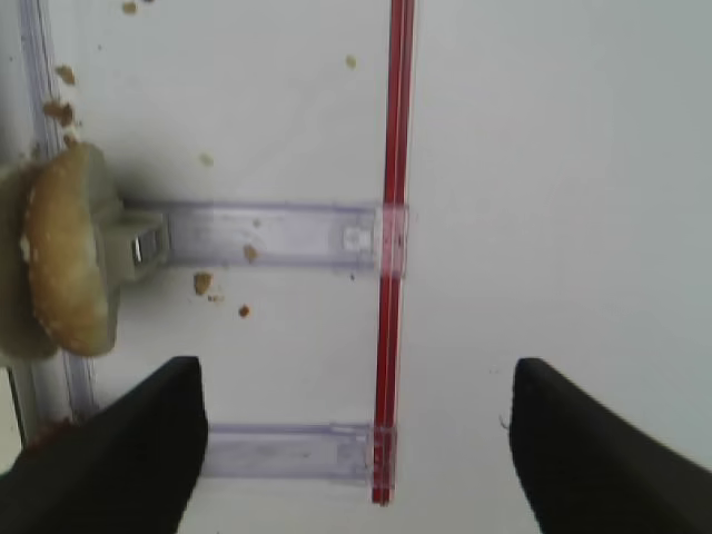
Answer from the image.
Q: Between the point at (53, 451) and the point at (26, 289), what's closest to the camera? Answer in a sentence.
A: Checking the point at (53, 451) against the point at (26, 289), the one with less depth is the point at (53, 451).
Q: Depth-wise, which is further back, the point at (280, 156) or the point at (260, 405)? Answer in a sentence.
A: Between the point at (280, 156) and the point at (260, 405), the greater distance from the camera belongs to the point at (260, 405).
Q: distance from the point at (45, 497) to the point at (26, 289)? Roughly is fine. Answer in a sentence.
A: The point at (45, 497) and the point at (26, 289) are 0.16 m apart.
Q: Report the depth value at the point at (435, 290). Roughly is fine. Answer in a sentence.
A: Seen from the camera, the point at (435, 290) lies at a depth of 0.28 m.
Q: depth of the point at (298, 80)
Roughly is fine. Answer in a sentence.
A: The depth of the point at (298, 80) is 0.25 m.
